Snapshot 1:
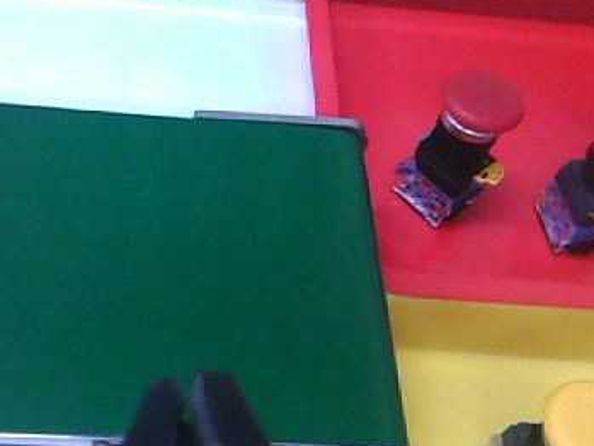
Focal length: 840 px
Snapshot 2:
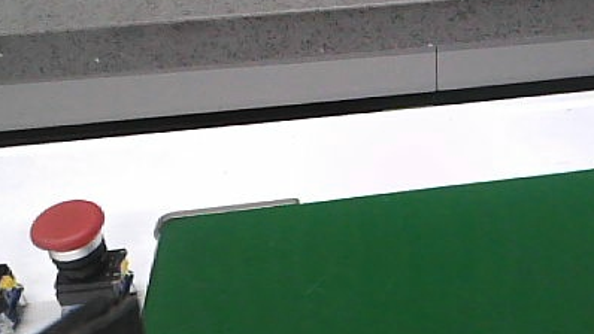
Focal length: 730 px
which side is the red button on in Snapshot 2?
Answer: left
